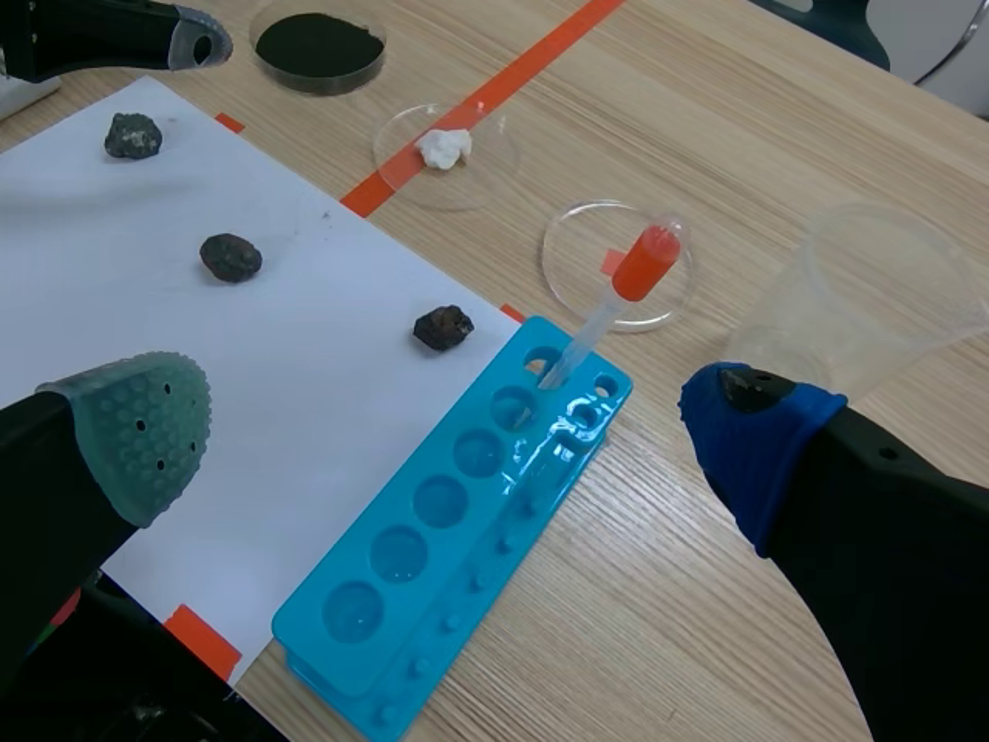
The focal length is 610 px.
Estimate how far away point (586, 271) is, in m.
0.345
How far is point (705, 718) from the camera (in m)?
0.249
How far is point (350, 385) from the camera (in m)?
0.296
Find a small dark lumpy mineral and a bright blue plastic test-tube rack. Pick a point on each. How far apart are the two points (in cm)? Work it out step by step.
Small dark lumpy mineral: at (232, 258), depth ≈ 30.3 cm
Bright blue plastic test-tube rack: at (387, 611), depth ≈ 18.7 cm
Gap across the image ≈ 16.4 cm
Depth gap = 30.3 - 18.7 = 11.6 cm
Distance = sqrt(gap across the image^2 + depth gap^2) = sqrt(16.4^2 + 11.6^2) = 20.1 cm
